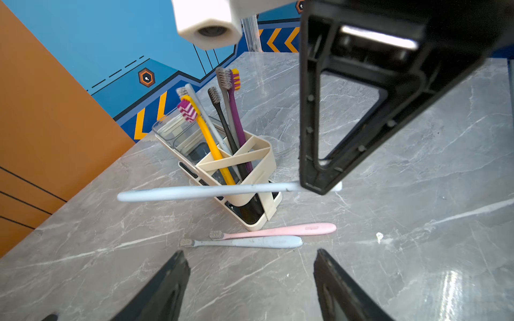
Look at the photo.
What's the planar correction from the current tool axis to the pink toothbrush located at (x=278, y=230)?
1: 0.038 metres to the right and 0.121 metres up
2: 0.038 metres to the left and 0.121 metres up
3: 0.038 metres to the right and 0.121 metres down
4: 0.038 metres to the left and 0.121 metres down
3: 0.038 metres to the right and 0.121 metres down
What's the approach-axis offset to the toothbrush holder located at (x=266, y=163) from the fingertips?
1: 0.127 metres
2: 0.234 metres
1: 0.127 metres
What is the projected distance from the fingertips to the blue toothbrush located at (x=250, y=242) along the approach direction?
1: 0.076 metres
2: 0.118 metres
2: 0.118 metres
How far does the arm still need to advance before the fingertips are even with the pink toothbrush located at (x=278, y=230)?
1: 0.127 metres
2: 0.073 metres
1: 0.127 metres
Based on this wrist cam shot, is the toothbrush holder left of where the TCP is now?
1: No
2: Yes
1: No
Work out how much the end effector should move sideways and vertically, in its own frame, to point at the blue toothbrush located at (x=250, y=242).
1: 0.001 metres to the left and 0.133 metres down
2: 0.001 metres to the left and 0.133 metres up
1: 0.001 metres to the left and 0.133 metres down
